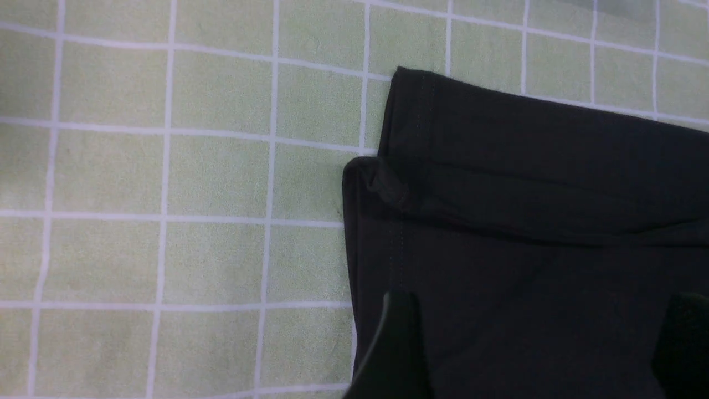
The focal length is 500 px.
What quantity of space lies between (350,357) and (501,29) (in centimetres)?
19.7

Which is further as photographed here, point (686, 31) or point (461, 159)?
point (686, 31)

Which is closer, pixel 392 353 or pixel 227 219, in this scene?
pixel 392 353

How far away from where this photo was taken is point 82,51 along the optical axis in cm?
22.1

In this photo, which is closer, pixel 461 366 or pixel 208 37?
pixel 208 37

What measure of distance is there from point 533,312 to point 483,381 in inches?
1.81

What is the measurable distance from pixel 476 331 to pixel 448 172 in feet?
0.279

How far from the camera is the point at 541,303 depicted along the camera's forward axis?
273 mm

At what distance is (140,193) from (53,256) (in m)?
0.043

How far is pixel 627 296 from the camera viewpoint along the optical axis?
0.952 ft

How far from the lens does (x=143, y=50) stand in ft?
0.748

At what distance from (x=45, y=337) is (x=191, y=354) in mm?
59

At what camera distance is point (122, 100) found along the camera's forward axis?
22.4 centimetres

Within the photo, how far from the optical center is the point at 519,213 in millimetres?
276

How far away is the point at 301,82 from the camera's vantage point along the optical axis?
24.8cm

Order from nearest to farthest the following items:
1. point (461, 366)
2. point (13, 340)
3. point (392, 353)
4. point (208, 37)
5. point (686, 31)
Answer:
point (392, 353), point (13, 340), point (208, 37), point (461, 366), point (686, 31)

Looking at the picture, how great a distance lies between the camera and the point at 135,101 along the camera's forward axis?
0.226 metres

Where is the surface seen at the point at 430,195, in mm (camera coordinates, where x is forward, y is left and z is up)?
(261, -39, 5)

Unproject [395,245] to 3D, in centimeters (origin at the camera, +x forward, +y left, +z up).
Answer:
(25.5, -2.0, -2.1)

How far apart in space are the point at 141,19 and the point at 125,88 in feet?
0.108

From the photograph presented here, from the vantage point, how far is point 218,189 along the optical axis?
0.233 m

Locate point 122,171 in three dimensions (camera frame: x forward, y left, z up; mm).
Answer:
(222, 104, 15)

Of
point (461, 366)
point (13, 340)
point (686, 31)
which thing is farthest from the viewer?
point (686, 31)
